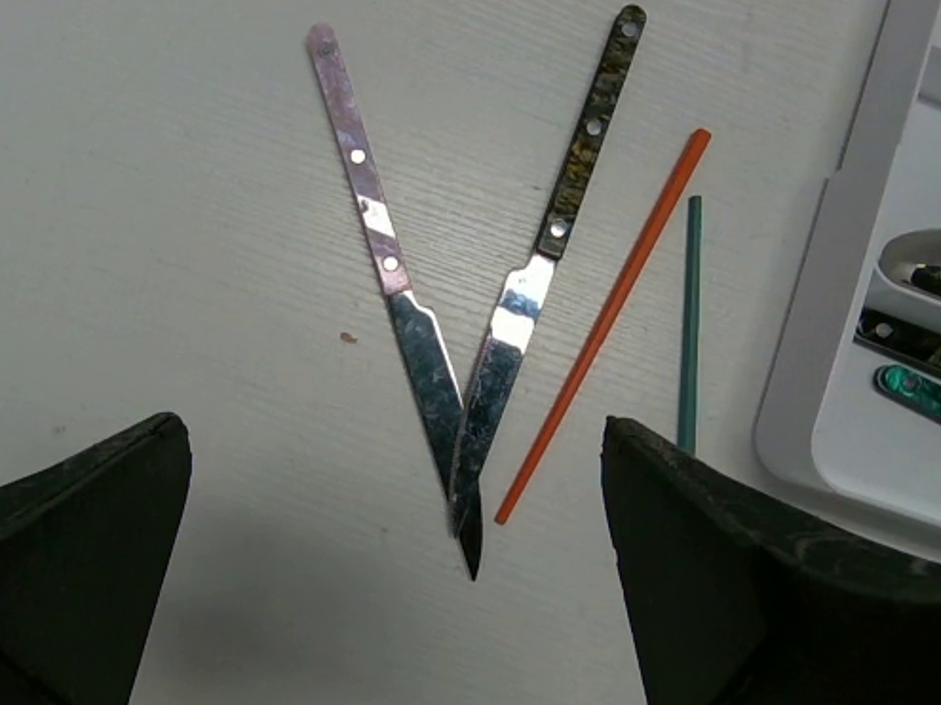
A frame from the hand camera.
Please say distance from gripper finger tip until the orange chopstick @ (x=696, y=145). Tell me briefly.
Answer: The orange chopstick @ (x=696, y=145) sits 235 mm from the gripper's fingertips.
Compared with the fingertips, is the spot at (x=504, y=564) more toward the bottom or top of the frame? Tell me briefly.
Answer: The spot at (x=504, y=564) is nearer the bottom of the frame than the fingertips.
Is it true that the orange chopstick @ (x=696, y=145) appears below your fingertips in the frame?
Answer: No.
